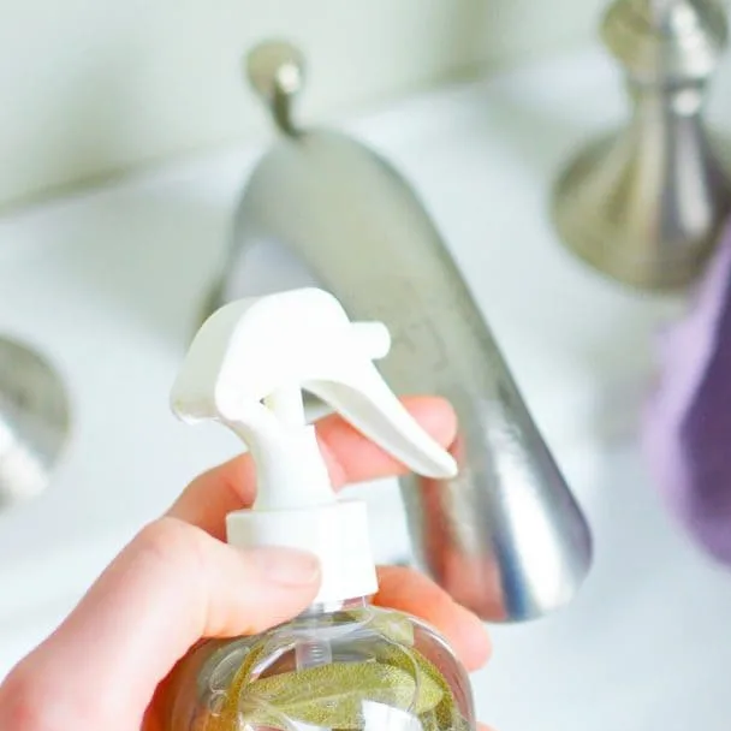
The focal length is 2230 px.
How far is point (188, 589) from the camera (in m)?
0.48
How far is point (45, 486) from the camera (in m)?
0.60
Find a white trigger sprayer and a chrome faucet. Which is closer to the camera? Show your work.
White trigger sprayer: pixel (279, 433), depth ≈ 47.3 cm
Chrome faucet: pixel (434, 352), depth ≈ 53.9 cm
Depths: 47.3 < 53.9
Closer to the camera: white trigger sprayer
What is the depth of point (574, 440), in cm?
63.7
